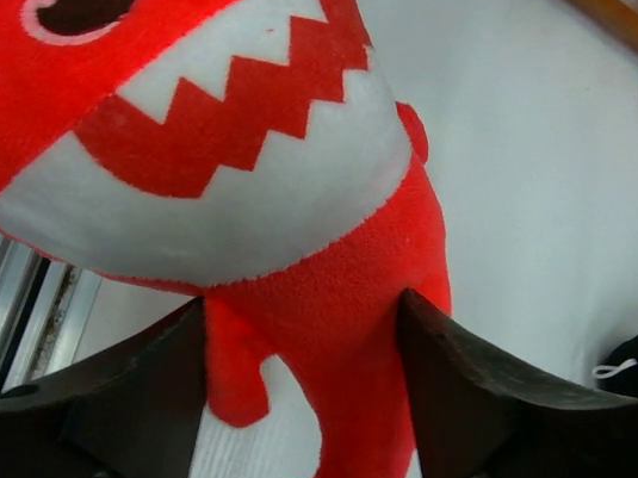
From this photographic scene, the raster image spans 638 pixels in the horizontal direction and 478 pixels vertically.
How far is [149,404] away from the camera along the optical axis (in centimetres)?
9.4

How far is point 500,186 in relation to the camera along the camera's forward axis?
0.388 metres

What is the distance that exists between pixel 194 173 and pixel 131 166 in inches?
0.53

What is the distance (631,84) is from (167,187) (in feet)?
1.624

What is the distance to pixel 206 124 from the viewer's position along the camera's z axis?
103 millimetres

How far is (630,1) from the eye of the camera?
16.93 inches

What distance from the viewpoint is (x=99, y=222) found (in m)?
0.108

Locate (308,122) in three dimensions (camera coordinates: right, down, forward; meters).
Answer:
(-0.002, -0.027, 0.109)

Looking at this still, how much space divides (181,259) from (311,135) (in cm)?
4.4

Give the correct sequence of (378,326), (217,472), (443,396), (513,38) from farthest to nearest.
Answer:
(513,38), (217,472), (378,326), (443,396)

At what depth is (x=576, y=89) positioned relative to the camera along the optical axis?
0.424 metres

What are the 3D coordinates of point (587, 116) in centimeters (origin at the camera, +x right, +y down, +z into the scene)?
(24.4, -11.2, 42.4)

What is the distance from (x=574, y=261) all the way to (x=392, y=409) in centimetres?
32.1

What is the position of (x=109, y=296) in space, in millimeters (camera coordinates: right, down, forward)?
(-132, 36, 296)

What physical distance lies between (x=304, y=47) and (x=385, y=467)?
4.98 inches

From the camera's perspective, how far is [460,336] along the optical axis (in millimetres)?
101

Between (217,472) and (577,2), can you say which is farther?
(577,2)

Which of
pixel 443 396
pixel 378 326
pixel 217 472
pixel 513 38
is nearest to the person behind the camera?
pixel 443 396

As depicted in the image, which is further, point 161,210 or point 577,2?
point 577,2

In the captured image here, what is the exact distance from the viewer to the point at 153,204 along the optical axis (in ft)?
0.352

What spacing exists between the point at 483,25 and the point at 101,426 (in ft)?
1.416

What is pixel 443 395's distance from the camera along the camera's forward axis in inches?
3.82

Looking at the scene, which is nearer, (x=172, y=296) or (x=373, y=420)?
(x=373, y=420)
